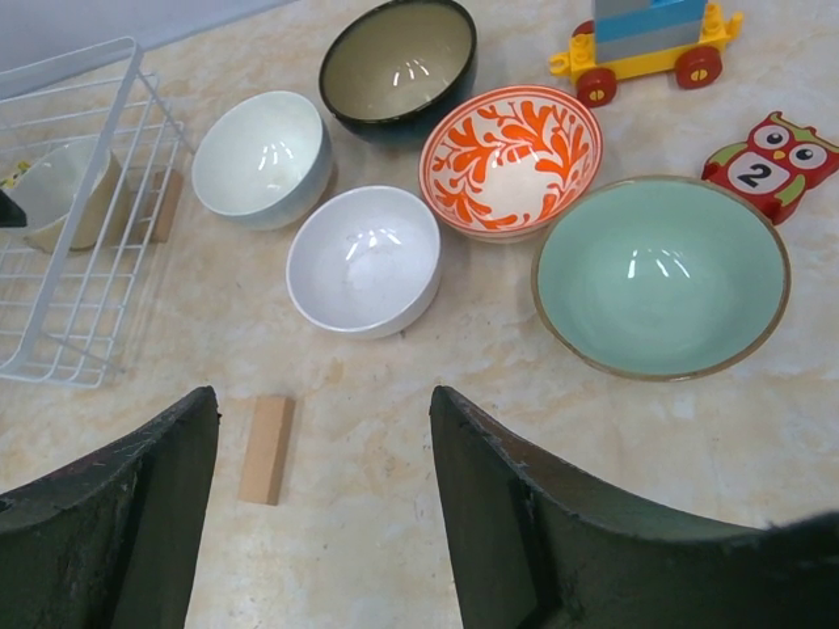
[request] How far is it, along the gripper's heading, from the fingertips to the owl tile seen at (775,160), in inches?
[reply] 8.2 in along the approach axis.
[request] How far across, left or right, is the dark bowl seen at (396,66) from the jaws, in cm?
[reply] Roughly 5.2 cm to the right for the dark bowl seen at (396,66).
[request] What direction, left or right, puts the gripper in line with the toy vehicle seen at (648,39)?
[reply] Going by the photo, right.
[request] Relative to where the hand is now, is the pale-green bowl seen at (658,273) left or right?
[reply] Confirmed: right.
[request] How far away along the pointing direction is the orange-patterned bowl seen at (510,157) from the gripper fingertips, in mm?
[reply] Close to 270 mm.
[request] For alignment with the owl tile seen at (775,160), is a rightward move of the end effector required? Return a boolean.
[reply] True
